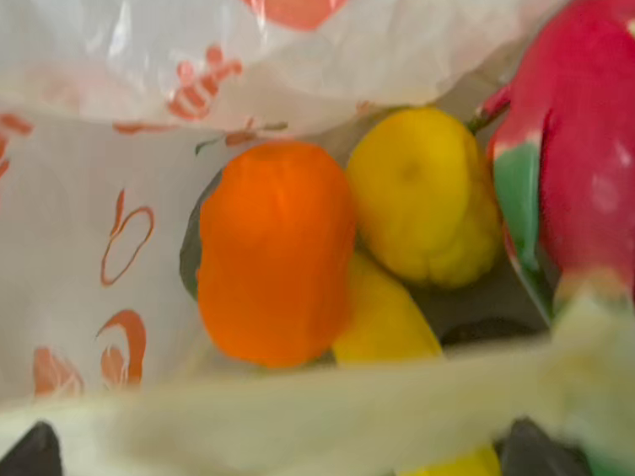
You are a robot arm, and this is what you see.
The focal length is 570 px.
Q1. Estimate depth: the yellow lemon @ (422, 198). A rough figure will do.
A1. 9 in

Q2. Depth estimate for the spot at pixel (330, 316), please. A rough figure will do.
A2. 8 in

Q3. The spot at pixel (30, 463) vs the spot at pixel (342, 202): is the first one nearer the camera?
A3. Yes

Q4. Between the spot at pixel (30, 463) and the yellow lemon @ (422, 198), what's the distance? A rough figure will do.
A4. 6 in

Q5. Given 20 in, is the spot at pixel (452, 209) nearer the camera than that?
A5. Yes

Q6. Which one is closer up, the spot at pixel (507, 256) or the spot at pixel (613, 88)?
A6. The spot at pixel (613, 88)

